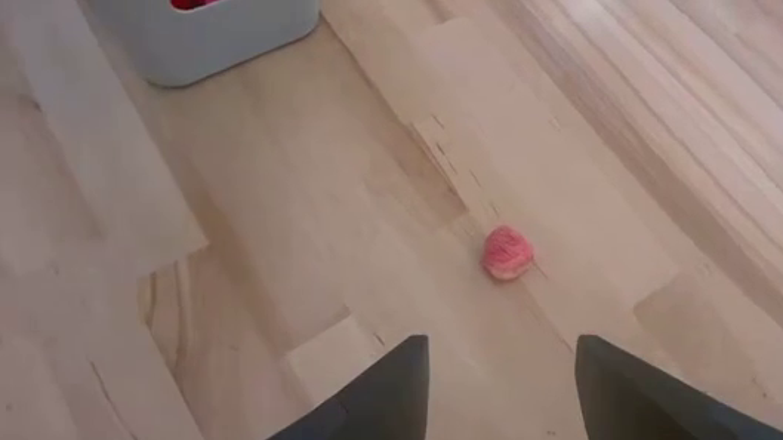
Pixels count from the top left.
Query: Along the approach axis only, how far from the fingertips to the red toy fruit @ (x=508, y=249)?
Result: 16.1 centimetres
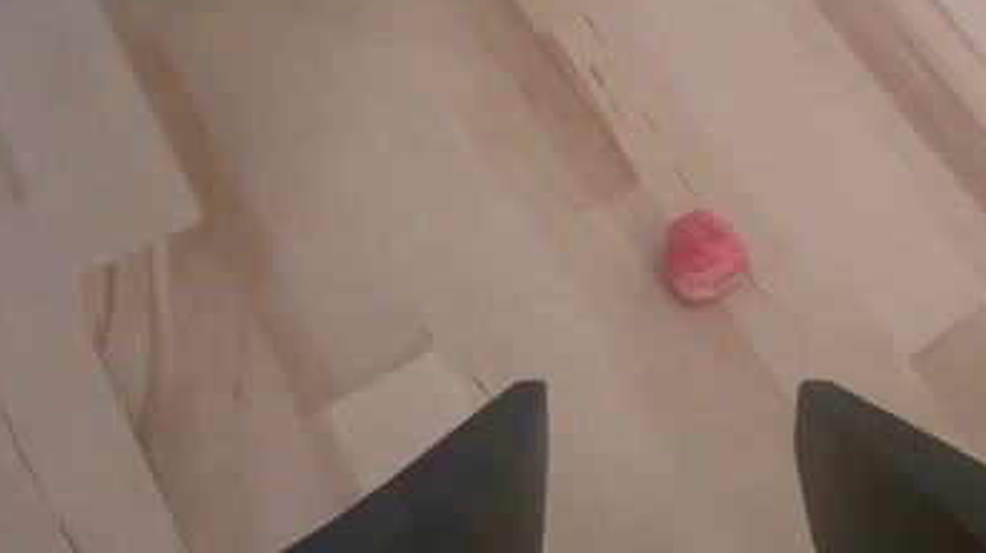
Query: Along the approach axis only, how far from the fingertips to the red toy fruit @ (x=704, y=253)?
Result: 16.0 centimetres
